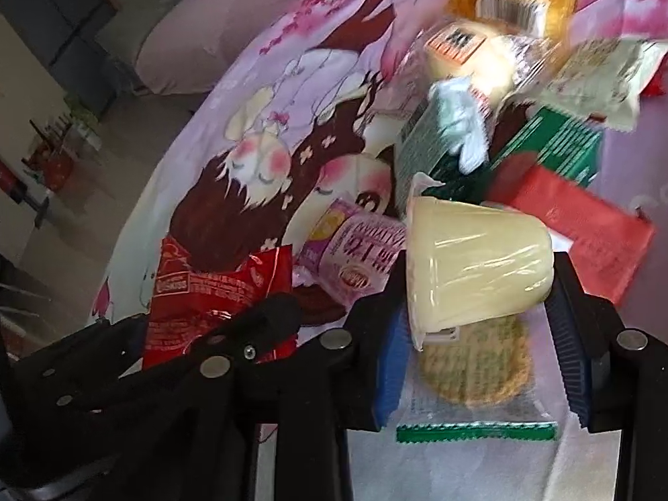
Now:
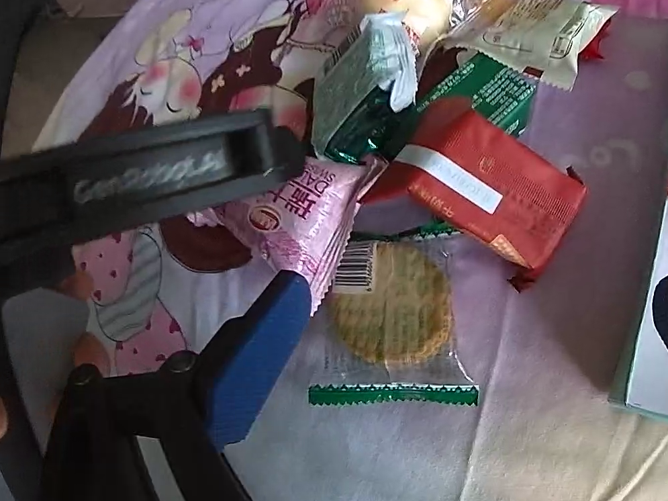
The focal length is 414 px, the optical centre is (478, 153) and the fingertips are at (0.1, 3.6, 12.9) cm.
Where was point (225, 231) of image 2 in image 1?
[319, 290]
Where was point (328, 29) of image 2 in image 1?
[404, 97]
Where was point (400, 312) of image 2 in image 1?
[481, 357]
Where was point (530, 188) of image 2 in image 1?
[598, 233]
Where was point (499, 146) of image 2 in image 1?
[565, 196]
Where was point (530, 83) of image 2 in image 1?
[595, 130]
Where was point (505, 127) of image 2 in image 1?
[573, 177]
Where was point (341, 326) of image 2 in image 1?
[426, 372]
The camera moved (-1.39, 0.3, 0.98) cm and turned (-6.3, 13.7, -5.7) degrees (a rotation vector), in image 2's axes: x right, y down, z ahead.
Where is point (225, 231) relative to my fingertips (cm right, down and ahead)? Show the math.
Same point in image 1: (319, 290)
Lens distortion: too large to triangulate
Depth ≈ 18.9 cm
Right of the camera ≈ -13.6 cm
Down from the camera ≈ 4.2 cm
Offset = (right, down, depth) - fingertips = (-13.6, 4.2, 18.9) - (0.1, 3.6, 12.9) = (-13.7, 0.6, 6.0) cm
Would the fingertips close on that exact spot? no
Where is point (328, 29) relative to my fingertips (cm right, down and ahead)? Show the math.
Same point in image 1: (404, 97)
Lens distortion: too large to triangulate
Depth ≈ 26.1 cm
Right of the camera ≈ -10.3 cm
Down from the camera ≈ -8.4 cm
Offset = (right, down, depth) - fingertips = (-10.3, -8.4, 26.1) - (0.1, 3.6, 12.9) = (-10.4, -12.0, 13.2) cm
Would the fingertips close on that exact spot? no
